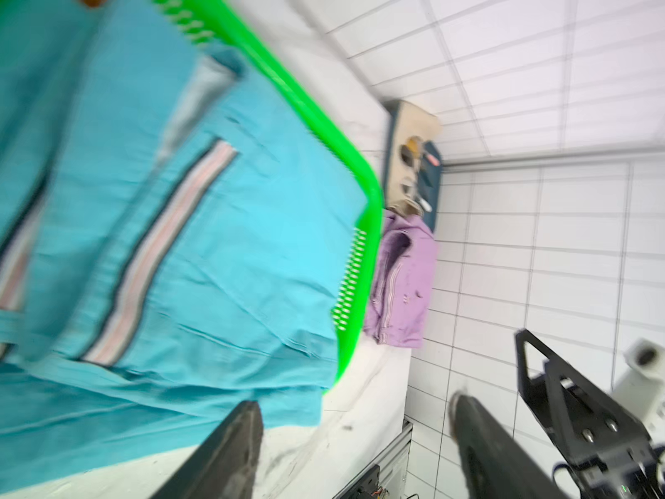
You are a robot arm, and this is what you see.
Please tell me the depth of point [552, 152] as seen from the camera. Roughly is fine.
66 cm
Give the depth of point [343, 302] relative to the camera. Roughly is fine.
36 cm
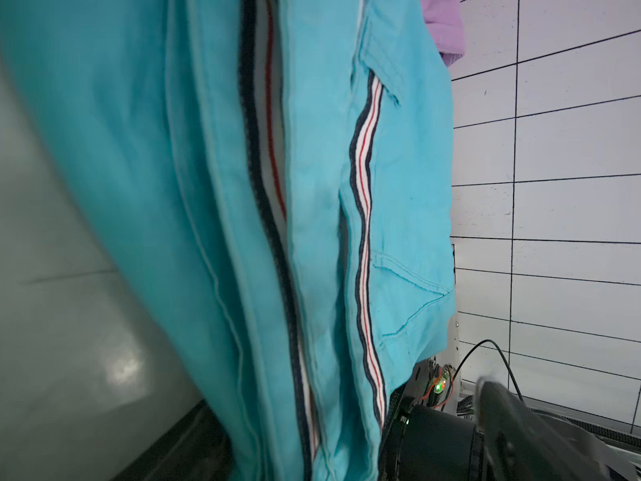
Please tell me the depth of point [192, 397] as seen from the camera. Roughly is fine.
9 cm
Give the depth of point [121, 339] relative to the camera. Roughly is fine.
7 cm
